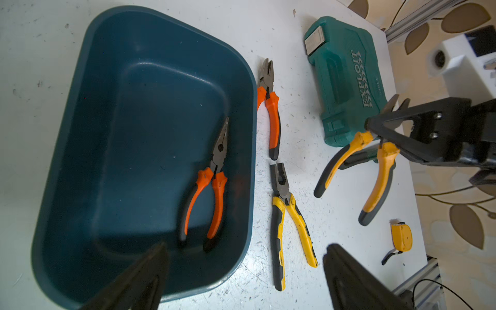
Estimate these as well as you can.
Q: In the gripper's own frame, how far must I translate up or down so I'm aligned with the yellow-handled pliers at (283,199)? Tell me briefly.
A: Move the gripper 95 mm down.
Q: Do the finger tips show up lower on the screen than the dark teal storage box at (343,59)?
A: Yes.
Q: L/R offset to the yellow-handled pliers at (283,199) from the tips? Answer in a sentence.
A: The sideways correction needed to align the end effector with the yellow-handled pliers at (283,199) is 57 mm to the right.
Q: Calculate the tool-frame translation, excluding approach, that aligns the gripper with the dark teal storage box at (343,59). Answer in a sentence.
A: For a straight-on approach to the dark teal storage box at (343,59), shift the end effector 194 mm to the right and 89 mm up.
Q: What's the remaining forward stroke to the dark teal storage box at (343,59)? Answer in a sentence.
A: To be level with the dark teal storage box at (343,59), the gripper must still advance 328 mm.
